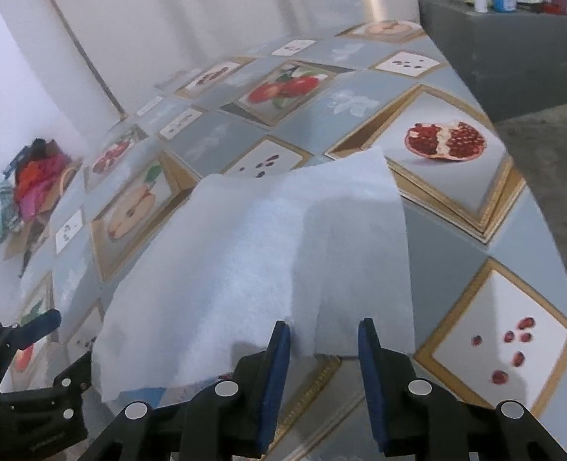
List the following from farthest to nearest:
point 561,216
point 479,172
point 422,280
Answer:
point 561,216 → point 479,172 → point 422,280

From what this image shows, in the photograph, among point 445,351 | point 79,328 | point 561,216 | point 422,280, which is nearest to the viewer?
point 445,351

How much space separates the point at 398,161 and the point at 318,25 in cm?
98.9

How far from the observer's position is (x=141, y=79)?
1.076 meters

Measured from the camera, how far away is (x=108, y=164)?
41.4 centimetres

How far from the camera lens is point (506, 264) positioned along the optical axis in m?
0.126

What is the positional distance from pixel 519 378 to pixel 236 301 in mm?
141

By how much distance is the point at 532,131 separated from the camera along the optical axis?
0.724m

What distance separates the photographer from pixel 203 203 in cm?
19.3

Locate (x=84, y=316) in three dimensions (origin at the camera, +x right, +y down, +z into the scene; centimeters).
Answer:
(-18.4, 7.1, 22.8)

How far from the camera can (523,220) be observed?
0.138 m

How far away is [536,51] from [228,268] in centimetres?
108.7

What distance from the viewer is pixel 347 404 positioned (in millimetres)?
118

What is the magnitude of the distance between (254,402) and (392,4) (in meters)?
1.113

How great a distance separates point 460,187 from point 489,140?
61mm

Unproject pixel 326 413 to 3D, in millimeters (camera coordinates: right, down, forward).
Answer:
(17, 81, 118)

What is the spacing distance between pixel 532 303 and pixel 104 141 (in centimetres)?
65.1

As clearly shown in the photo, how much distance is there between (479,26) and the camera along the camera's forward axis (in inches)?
22.05

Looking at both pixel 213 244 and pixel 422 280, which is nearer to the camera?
pixel 422 280

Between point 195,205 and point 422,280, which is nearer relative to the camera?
point 422,280

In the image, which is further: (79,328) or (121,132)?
(121,132)

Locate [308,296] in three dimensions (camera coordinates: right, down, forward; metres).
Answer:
(0.012, 0.033, 0.151)

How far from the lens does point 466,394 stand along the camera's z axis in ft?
0.326
